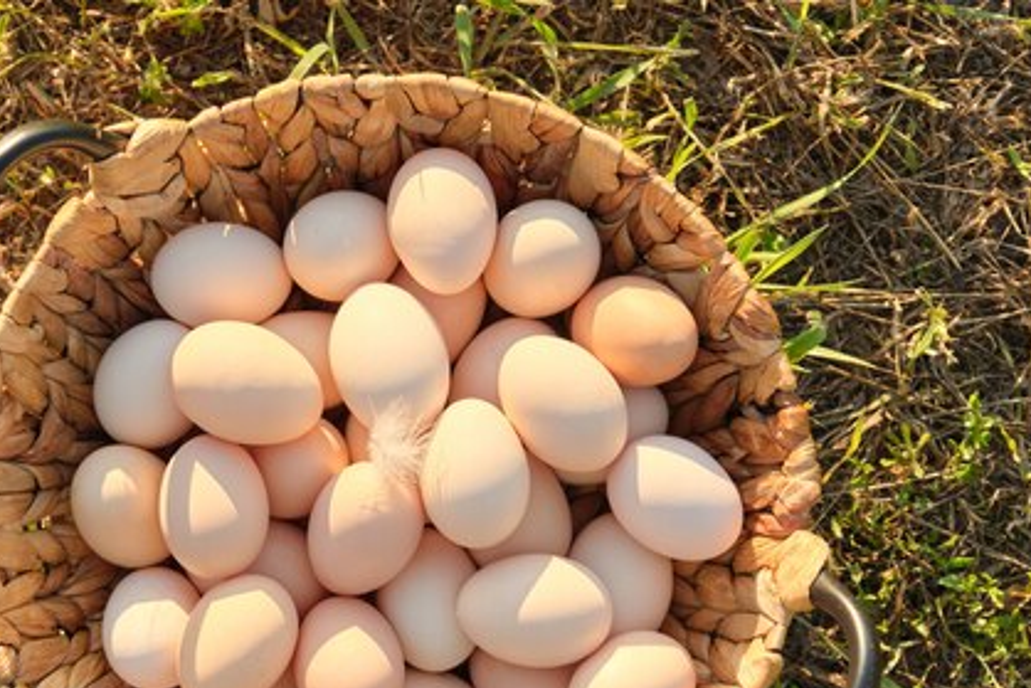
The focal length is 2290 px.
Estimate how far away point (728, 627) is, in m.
0.852
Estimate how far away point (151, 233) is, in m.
0.880
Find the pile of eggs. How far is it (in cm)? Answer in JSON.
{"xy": [403, 501], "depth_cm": 84.1}
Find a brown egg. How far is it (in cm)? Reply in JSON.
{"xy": [637, 329], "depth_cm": 84.6}
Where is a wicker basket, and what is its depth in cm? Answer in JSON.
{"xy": [67, 578], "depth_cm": 88.5}
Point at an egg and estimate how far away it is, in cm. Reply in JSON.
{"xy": [533, 610], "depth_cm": 83.2}
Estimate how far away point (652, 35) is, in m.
0.951
